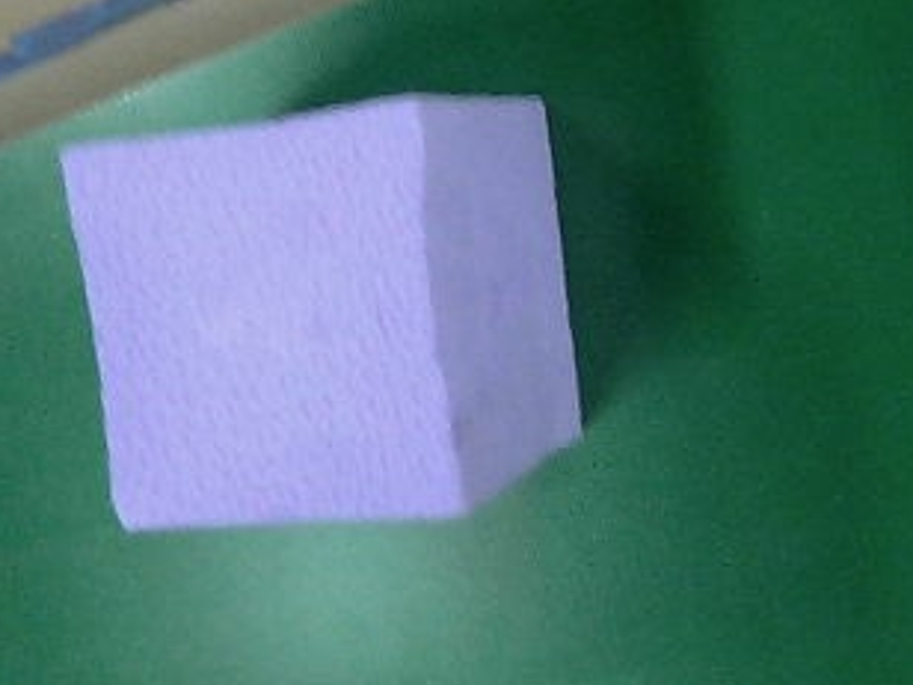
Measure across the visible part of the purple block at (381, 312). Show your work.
Real size ~ 8.0 cm
Edge pixels: (96, 356), (565, 285)
Size in the image = sqrt((565 - 96)**2 + (356 - 285)**2) = 474 px
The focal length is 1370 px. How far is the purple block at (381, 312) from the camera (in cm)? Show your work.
Distance = focal length * real size / size in the image = 1370 * 8.0 / 474 = 23.1 cm
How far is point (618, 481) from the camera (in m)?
0.25
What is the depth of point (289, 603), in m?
0.27
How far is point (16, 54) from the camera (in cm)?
36.6
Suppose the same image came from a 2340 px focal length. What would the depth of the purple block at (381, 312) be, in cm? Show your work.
Distance = focal length * real size / size in the image = 2340 * 8.0 / 474 = 39.5 cm
